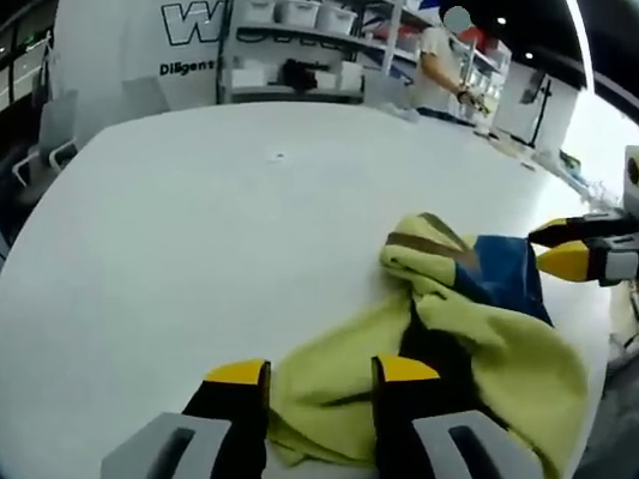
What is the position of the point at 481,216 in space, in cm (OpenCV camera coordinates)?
(26.9, -4.0, 36.2)

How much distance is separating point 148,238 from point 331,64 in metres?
2.697

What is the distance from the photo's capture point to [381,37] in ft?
6.757

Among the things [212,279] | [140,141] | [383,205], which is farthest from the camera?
[140,141]

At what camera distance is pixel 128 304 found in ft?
0.523

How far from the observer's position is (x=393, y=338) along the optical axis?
0.153 metres

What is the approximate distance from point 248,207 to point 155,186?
0.523 ft

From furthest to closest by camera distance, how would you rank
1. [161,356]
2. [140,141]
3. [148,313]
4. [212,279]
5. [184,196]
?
[140,141]
[184,196]
[212,279]
[148,313]
[161,356]

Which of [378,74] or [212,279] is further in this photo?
[378,74]

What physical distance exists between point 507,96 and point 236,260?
5.605m

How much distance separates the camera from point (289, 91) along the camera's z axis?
1859 millimetres

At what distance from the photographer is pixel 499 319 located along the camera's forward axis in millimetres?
113

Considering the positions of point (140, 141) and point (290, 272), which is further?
point (140, 141)

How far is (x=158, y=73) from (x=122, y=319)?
2.504 metres

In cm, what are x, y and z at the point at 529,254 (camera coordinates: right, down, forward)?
(21.3, 1.4, 19.4)

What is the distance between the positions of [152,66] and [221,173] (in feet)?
7.580

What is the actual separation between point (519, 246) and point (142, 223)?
1.333ft

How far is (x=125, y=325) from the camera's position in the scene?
14.5cm

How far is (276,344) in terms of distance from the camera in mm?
161

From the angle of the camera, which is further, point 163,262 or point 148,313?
point 163,262

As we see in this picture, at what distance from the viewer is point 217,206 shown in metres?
0.279

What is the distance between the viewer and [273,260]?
8.81 inches

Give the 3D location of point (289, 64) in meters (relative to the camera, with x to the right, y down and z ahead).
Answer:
(-0.277, -1.593, 1.901)
